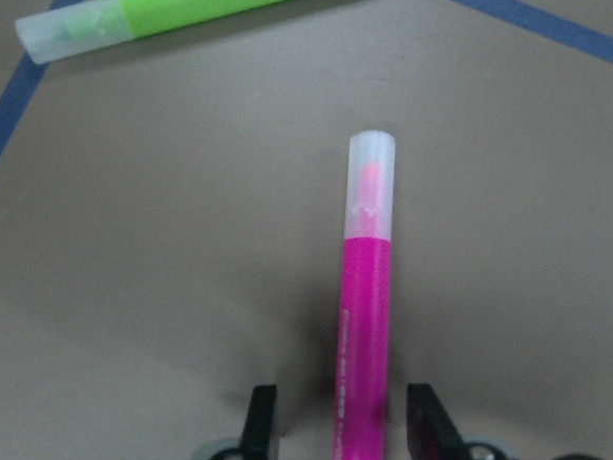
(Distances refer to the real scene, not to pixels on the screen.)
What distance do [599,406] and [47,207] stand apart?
19.6 centimetres

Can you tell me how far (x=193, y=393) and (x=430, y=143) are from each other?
4.62 inches

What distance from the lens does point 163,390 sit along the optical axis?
0.157 metres

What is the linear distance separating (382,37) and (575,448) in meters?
0.156

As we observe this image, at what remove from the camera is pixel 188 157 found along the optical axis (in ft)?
0.560

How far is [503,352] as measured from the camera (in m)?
0.162

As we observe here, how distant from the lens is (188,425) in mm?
155

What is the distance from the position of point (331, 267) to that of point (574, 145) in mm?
98

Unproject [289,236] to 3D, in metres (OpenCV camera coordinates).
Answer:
(-0.006, 0.002, 0.167)

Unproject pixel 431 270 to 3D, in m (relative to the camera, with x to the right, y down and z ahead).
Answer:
(0.043, 0.014, 0.166)

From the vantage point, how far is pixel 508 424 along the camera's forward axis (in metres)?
0.158

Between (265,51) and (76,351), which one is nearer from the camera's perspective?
(76,351)

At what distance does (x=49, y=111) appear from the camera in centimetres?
17.2

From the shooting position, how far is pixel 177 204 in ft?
0.550

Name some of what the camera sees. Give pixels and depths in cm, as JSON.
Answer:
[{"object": "pink pen", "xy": [363, 333], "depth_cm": 15.2}]

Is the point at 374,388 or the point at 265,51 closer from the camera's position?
the point at 374,388

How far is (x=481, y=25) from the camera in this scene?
183 mm
